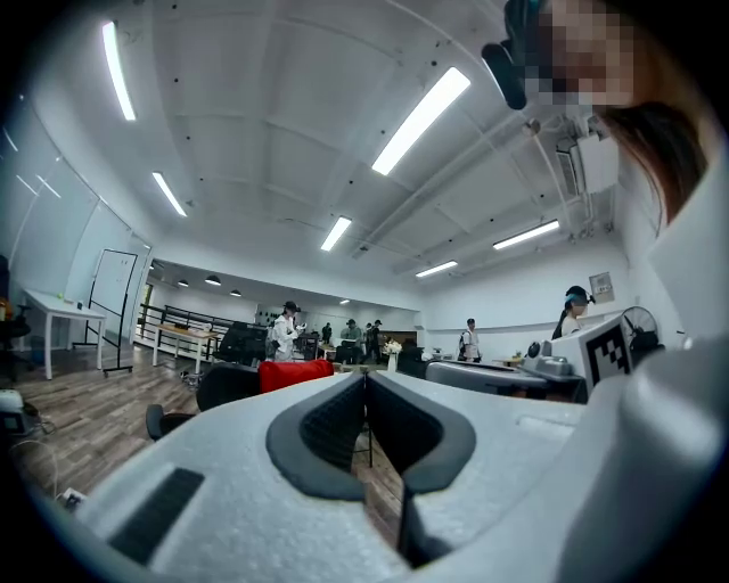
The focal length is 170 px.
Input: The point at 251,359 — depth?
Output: It's about 264 centimetres away.
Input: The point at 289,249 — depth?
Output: It's about 442 centimetres away.
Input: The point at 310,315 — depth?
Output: It's about 603 centimetres away.
